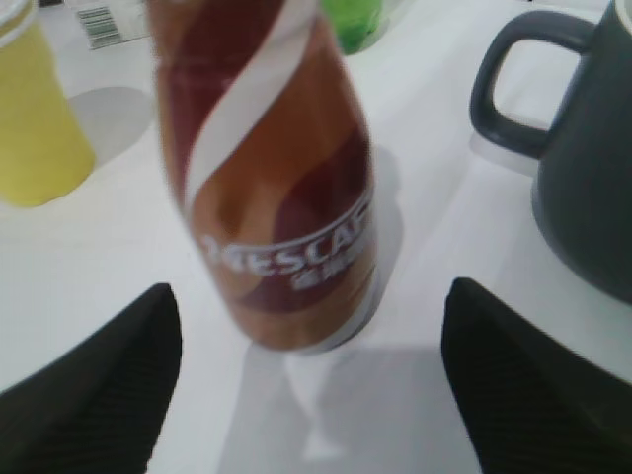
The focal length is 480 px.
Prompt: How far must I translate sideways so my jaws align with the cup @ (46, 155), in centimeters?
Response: left by 11.1 centimeters

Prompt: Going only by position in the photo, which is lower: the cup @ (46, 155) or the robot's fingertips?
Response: the robot's fingertips

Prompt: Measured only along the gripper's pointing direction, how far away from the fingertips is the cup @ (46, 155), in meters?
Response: 0.103 meters

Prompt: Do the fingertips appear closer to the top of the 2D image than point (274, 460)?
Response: yes

